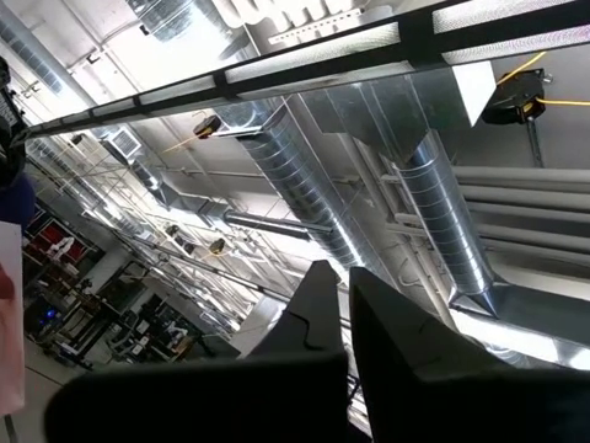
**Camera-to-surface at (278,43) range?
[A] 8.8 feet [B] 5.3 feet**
A

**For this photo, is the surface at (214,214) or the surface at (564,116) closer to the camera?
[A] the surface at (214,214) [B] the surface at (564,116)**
B

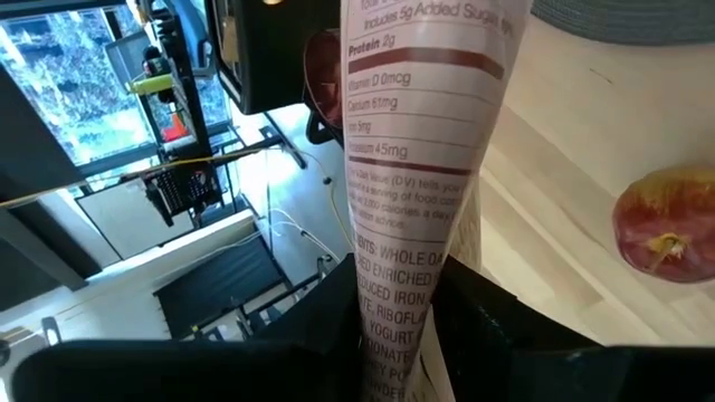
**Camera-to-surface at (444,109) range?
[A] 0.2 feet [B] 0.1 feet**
A

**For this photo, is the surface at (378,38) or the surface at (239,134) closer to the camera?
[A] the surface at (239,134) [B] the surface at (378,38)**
B

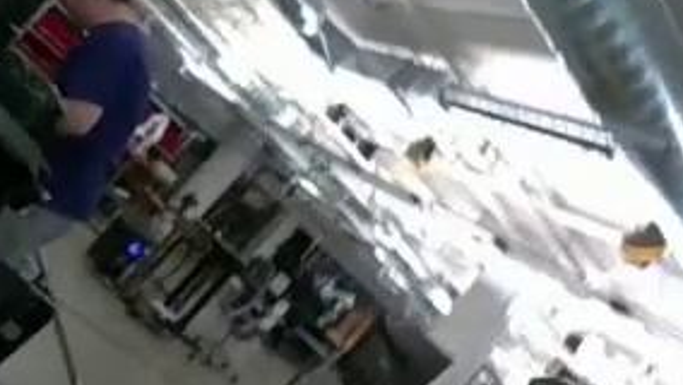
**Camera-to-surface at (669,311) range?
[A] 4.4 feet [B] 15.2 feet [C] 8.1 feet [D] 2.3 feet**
B

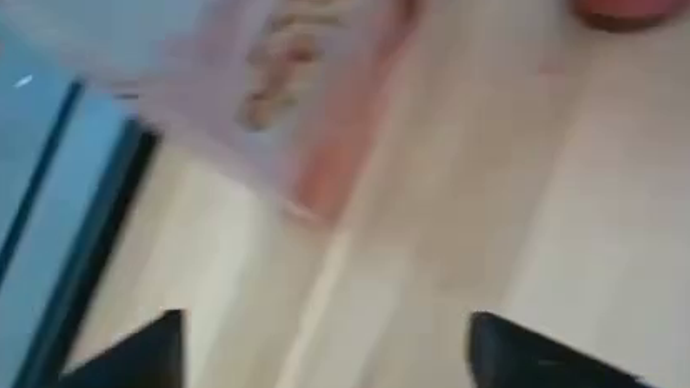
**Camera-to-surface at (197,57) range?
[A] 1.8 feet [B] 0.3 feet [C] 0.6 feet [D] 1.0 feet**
C

